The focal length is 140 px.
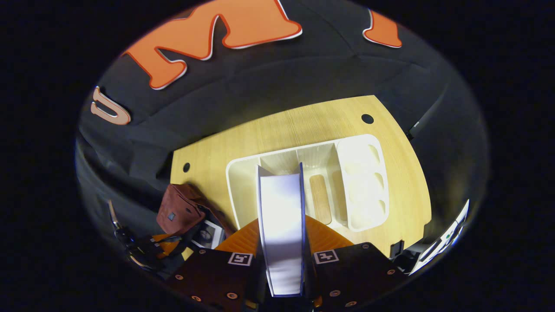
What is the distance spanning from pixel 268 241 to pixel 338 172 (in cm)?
23.7

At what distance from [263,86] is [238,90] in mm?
71

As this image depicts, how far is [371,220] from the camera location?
0.714ft

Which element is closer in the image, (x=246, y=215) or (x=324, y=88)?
(x=246, y=215)

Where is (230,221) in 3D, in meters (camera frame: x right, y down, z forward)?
(-0.174, 0.255, 0.444)

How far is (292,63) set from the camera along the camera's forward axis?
0.26 meters

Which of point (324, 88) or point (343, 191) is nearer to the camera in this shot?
point (343, 191)

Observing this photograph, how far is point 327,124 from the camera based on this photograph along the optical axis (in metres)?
0.48

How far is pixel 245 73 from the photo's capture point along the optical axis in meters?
0.27

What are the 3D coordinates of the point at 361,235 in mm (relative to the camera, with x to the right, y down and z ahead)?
(262, 269, 316)

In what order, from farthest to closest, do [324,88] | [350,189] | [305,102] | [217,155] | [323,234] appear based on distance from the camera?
[217,155] > [305,102] > [324,88] > [350,189] > [323,234]

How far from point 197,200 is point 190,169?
0.22m

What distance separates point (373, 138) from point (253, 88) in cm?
33.1

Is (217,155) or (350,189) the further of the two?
(217,155)

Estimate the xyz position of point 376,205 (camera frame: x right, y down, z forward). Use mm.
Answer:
(203, 107, 221)

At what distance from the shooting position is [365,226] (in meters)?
0.22

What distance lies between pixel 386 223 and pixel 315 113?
0.53 meters

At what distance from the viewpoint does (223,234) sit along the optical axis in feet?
1.26

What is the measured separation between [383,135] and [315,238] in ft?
1.67

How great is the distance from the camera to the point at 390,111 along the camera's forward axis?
51.7 cm

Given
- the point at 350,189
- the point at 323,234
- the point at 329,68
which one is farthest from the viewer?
the point at 329,68

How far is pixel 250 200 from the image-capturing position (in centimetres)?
38.3

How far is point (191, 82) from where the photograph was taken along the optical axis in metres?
0.24
